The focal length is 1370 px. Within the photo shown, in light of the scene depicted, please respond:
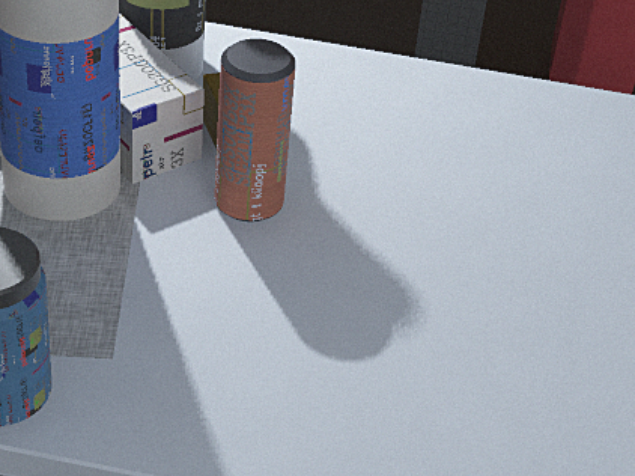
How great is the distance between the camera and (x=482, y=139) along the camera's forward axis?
1.137m

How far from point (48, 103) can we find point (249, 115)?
138mm

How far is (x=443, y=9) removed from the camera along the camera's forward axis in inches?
87.26

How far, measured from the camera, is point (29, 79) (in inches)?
36.74

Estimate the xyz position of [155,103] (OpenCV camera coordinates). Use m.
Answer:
(-0.121, -0.100, 1.020)

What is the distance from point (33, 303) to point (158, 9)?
0.367 metres

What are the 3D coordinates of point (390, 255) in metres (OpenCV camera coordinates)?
(0.054, 0.013, 1.016)

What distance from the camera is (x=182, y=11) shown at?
110.8 cm

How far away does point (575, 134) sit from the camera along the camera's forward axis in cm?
115.3

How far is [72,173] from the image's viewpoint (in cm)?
98.8

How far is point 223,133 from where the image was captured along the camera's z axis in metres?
0.986

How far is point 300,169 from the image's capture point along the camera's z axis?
108.5cm

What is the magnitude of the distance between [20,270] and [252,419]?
0.600 feet

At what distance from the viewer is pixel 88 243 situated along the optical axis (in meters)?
0.997

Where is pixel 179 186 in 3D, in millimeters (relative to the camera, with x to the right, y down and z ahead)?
(-106, -40, 1057)
